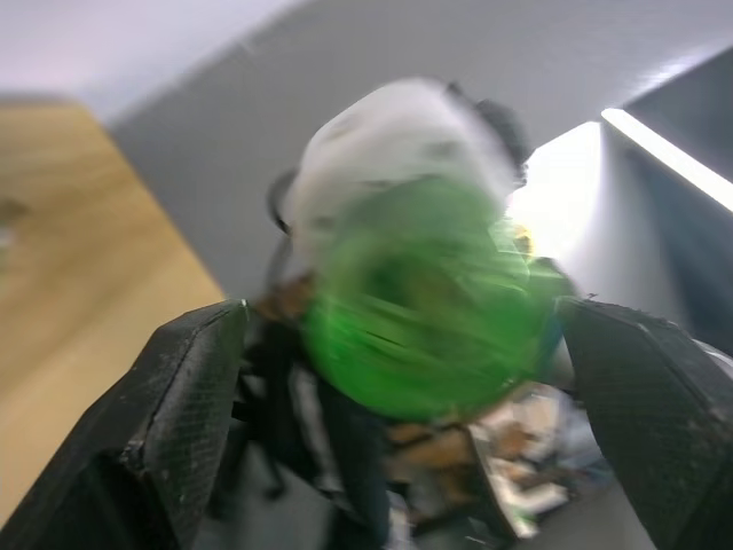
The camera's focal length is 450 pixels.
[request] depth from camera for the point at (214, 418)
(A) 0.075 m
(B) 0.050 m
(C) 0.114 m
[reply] A
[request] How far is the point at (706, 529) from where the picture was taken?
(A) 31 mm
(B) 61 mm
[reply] B
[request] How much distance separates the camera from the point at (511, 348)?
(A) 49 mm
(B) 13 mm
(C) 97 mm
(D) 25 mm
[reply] C
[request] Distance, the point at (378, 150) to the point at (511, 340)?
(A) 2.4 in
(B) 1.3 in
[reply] A
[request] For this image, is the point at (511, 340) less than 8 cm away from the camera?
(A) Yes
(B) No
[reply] B
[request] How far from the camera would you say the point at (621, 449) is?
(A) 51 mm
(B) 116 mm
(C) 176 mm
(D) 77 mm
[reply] D
